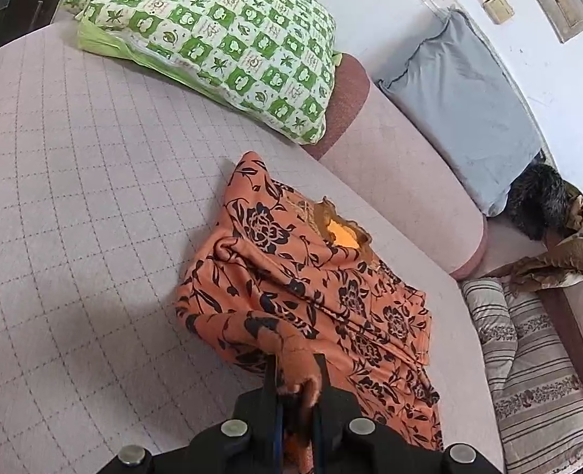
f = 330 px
**Judging by depth only, is the grey cushion located at (464,109) nearer to the viewer than pixel (111,395)?**
No.

**Where in the image do you see a brown crumpled fabric, and how far from the camera (in mm)?**
(570,249), 807 millimeters

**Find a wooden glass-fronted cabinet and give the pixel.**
Wooden glass-fronted cabinet not found.

**Tell me the distance between pixel (388,115) and pixel (457,425). Use mm. Just the number.**
721

**Which sits closer to the camera, pixel (325,228) or pixel (447,180), in this frame?**
pixel (325,228)

**Where in the image do you see an orange floral garment, and how far from the camera (in mm)?**
(320,297), 387 millimeters

